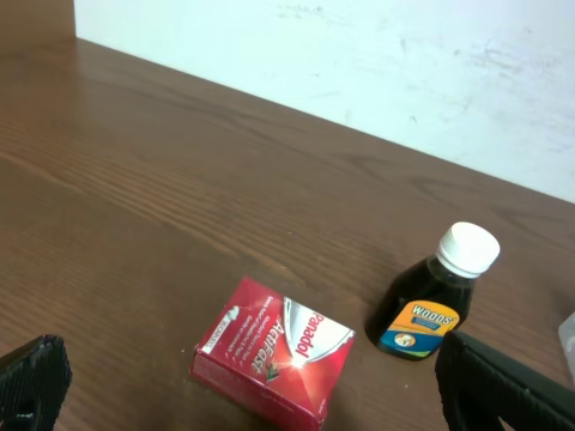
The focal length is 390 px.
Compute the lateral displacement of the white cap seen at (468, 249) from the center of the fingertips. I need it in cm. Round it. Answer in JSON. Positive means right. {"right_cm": 13}
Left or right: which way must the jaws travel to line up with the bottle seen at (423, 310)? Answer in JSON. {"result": "right"}
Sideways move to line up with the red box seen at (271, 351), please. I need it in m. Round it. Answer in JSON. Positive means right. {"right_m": 0.02}
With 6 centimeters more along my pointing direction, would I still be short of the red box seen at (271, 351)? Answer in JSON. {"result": true}
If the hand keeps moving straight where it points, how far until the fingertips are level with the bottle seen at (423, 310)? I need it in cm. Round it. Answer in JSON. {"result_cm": 14}
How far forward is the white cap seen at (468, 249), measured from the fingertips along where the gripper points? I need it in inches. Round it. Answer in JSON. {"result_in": 5}
